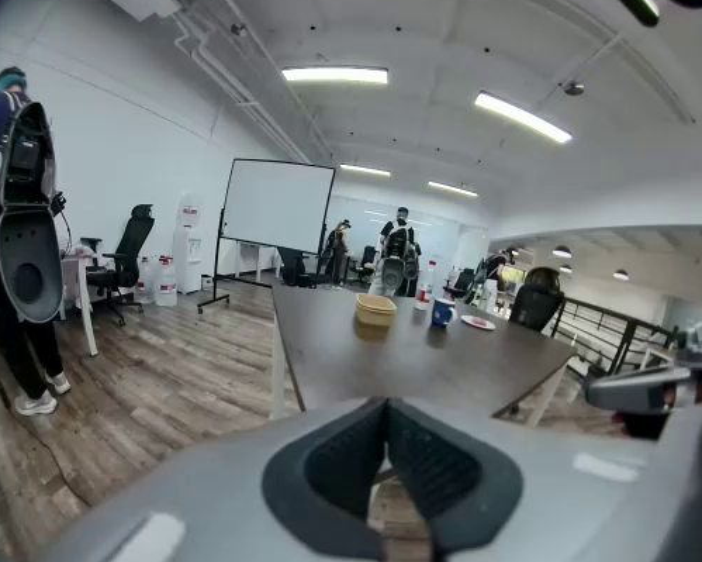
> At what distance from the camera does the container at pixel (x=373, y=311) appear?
62 cm
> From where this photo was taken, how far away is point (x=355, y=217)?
593 cm
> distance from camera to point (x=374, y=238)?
589 cm
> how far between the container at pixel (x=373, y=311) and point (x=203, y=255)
371 cm
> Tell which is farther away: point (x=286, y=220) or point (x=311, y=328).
point (x=286, y=220)
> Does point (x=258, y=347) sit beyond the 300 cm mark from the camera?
no
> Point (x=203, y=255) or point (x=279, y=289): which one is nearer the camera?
point (x=279, y=289)
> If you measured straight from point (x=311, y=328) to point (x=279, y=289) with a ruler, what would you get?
37 cm
